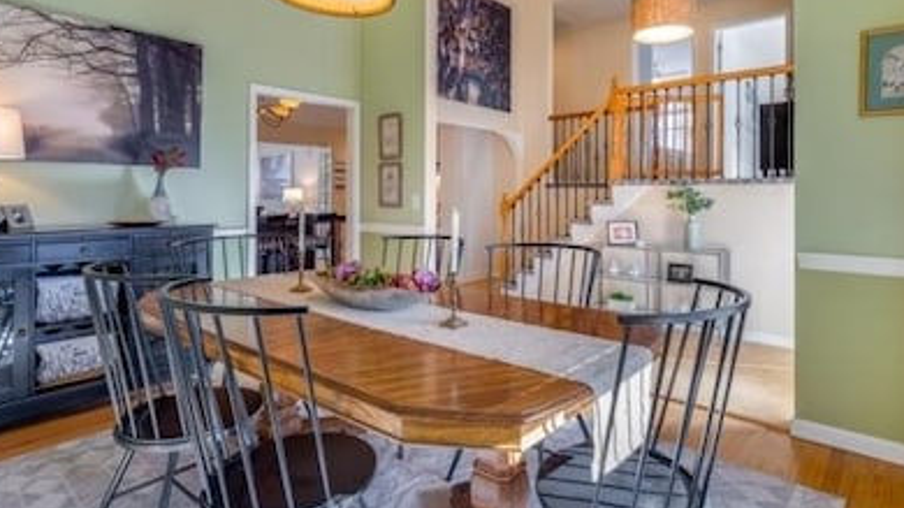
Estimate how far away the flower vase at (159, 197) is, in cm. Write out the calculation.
Edge pixels: (157, 172), (169, 222)
Real size ≈ 32.7 cm
Apparent size = √((169 - 157)² + (222 - 172)²) = 51 px
Focal length ≈ 560 px
Depth = focal length · real size / apparent size = 560 · 32.7 / 51 = 359.1 cm
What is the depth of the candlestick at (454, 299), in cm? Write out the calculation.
Edge pixels: (449, 272), (460, 327)
Real size ≈ 19.9 cm
Apparent size = √((460 - 449)² + (327 - 272)²) = 56 px
Depth = focal length · real size / apparent size = 560 · 19.9 / 56 = 199.0 cm
